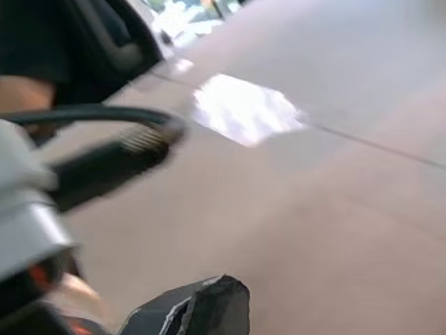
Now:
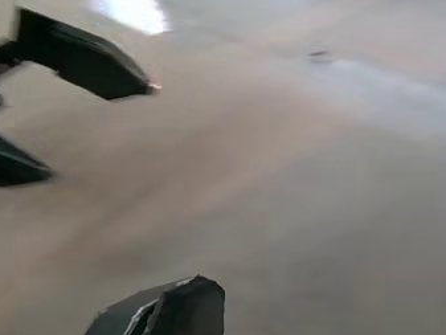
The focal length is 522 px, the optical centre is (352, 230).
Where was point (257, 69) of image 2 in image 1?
[395, 190]
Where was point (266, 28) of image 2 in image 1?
[392, 115]
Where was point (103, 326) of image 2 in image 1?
on the gripper
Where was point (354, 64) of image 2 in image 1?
out of view
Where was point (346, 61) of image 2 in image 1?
out of view
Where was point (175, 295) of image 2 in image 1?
on the gripper
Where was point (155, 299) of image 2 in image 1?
on the gripper
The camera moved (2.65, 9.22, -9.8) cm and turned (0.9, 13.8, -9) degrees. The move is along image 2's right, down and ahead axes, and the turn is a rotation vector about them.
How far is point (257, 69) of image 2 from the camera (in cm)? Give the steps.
Match in image 1: (395, 190)
Lens distortion: small
With the camera's turn undone = (395, 190) rotated by (-0.9, -13.8, 9) degrees = (274, 195)
Disparity in y = 195 - 69 = 126 px
Pixels from centre = 195 - 230 = -35 px
Depth = (focal length * move down - pixels from centre * move ahead) / disparity = (522 * 9.22 - (-35) * (-9.8)) / 126 = (4812.84 - 343) / 126 = 4469.84 / 126 = 35.5 cm
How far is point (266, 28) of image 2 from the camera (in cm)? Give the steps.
Match in image 1: (392, 115)
Lens distortion: small
With the camera's turn undone = (392, 115) rotated by (-0.9, -13.8, 9) degrees = (283, 121)
Disparity in y = 121 - 28 = 93 px
Pixels from centre = 121 - 230 = -109 px
Depth = (focal length * move down - pixels from centre * move ahead) / disparity = (522 * 9.22 - (-109) * (-9.8)) / 93 = (4812.84 - 1068.2) / 93 = 3744.64 / 93 = 40.3 cm
